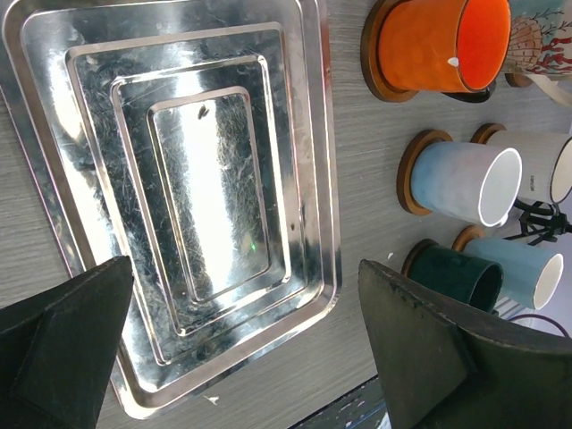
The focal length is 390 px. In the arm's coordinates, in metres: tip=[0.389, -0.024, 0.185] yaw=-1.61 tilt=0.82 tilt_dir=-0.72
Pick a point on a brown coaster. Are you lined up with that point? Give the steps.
Brown coaster: at (385, 91)
Going straight down, the gripper lands at: (120, 191)
Offset right in the picture ≈ 0.274 m
Offset up in the picture ≈ 0.077 m
Picture right, in the arm's axes = (cos(yaw), sin(yaw)) = (cos(-1.61), sin(-1.61)) = (-0.039, -0.999)
Picture up, in the arm's axes = (-sin(yaw), cos(yaw)) = (0.999, -0.039)
Move = offset right × picture right + offset up × picture up = 0.274 × (-0.039, -0.999) + 0.077 × (0.999, -0.039) = (0.066, -0.277) m
Target = tip + move = (0.389, -0.024) + (0.066, -0.277) = (0.455, -0.301) m
Distance to move = √(0.066² + (-0.277)²) = 0.285 m
Lined up (within 0.02 m)? 0.285 ≥ 0.02, so no
